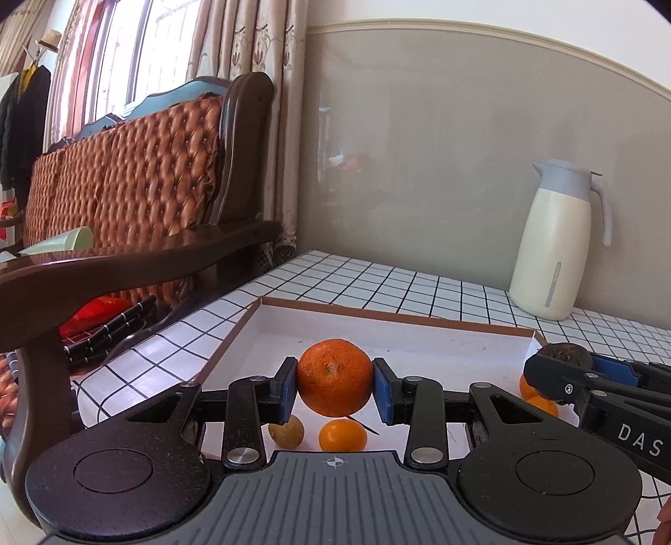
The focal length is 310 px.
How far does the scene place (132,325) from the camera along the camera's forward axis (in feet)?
1.684

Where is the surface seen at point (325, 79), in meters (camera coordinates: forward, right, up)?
(0.598, -0.023, 0.482)

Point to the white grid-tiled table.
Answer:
(378, 281)

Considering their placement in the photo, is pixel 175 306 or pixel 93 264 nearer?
pixel 93 264

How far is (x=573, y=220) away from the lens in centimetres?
39.2

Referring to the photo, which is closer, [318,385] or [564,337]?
[318,385]

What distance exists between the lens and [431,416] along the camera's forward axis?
0.077 m

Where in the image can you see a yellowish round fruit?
[286,430]

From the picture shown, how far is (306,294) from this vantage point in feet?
1.582

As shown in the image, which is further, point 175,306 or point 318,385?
point 175,306

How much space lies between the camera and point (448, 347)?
335 mm

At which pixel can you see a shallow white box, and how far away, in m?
(420, 342), 0.338 m

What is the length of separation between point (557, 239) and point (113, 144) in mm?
1114

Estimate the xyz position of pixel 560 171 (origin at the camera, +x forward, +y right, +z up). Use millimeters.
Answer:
(386, 366, 193)

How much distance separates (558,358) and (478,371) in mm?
173

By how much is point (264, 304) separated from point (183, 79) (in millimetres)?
836

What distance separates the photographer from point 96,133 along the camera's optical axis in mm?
764

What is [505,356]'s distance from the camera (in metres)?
0.327

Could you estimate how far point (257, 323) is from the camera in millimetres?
333

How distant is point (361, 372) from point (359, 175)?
0.588 m

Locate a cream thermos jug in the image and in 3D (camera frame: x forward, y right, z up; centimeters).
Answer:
(554, 243), at (41.6, 35.5, 7.6)
